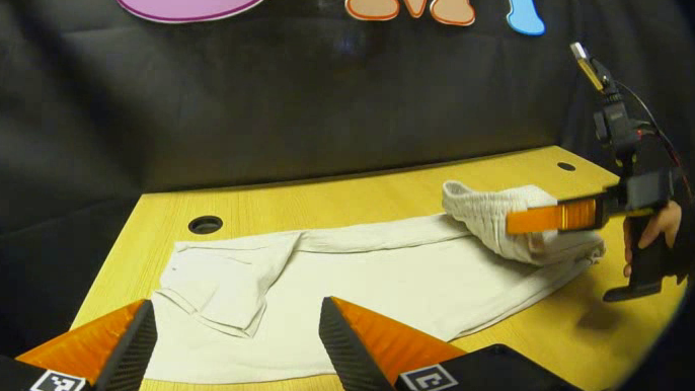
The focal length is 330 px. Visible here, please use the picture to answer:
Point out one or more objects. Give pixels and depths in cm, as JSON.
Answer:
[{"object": "tabletop", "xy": [207, 226], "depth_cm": 44.5}, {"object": "elastic waist", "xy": [484, 204], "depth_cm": 35.8}]

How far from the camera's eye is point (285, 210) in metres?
0.51

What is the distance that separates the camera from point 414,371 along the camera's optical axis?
8.4 cm

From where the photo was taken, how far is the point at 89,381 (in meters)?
0.06

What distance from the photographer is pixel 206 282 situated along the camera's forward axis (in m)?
0.32

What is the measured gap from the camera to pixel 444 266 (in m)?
0.36

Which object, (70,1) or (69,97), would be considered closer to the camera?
(70,1)

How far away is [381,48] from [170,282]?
0.52m

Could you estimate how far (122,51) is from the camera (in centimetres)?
34.1

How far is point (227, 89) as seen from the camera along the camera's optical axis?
0.45 metres

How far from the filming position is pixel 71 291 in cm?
47.3

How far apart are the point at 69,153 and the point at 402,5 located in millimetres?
656

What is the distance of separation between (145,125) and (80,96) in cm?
12.4

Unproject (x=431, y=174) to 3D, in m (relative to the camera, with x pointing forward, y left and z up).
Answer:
(0.656, -0.175, 0.044)

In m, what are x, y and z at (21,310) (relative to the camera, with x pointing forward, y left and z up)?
(0.379, 0.635, -0.316)

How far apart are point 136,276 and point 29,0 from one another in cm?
49.5
